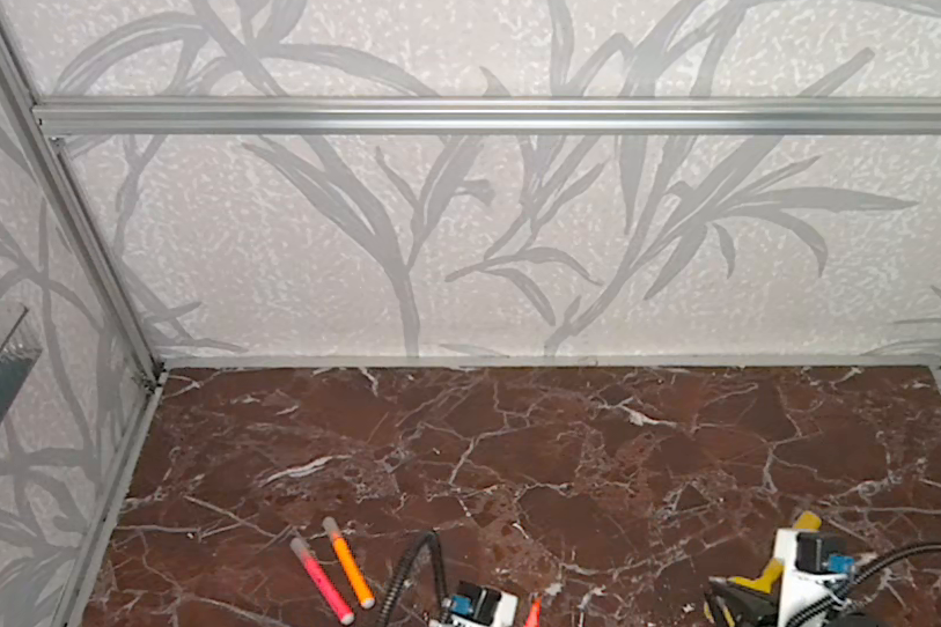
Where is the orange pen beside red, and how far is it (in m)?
(332, 528), 1.053 m
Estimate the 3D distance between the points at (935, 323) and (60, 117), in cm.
116.9
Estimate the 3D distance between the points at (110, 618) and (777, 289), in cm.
95.8
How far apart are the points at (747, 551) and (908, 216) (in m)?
0.49
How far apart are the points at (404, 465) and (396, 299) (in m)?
0.24
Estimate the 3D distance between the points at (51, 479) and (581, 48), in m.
0.81
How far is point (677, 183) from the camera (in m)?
1.06
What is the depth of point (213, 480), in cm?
111.1
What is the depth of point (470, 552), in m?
1.04
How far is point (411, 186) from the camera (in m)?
1.06
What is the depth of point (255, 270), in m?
1.15
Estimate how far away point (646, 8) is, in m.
0.90
